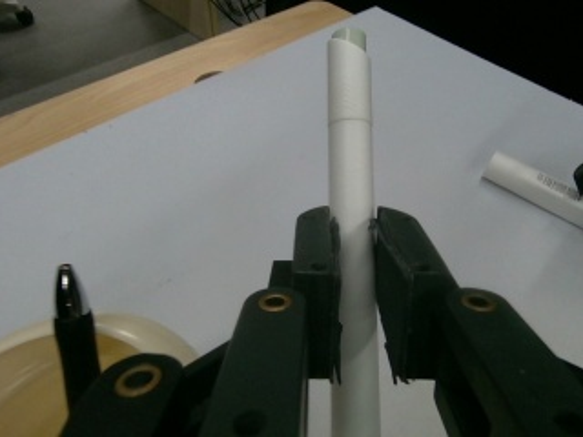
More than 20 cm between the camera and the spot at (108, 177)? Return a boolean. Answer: True
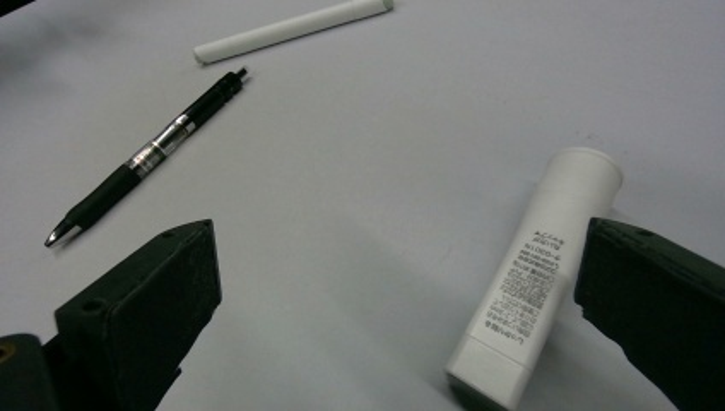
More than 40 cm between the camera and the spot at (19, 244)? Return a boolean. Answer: False
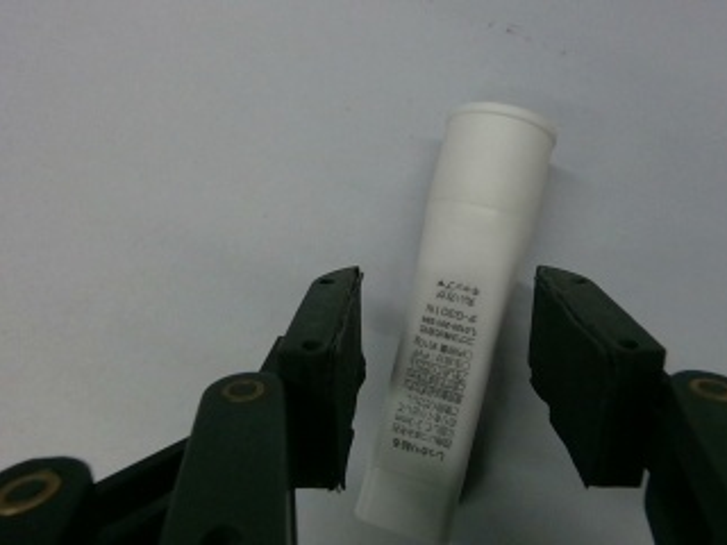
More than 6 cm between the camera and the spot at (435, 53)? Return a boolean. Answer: True
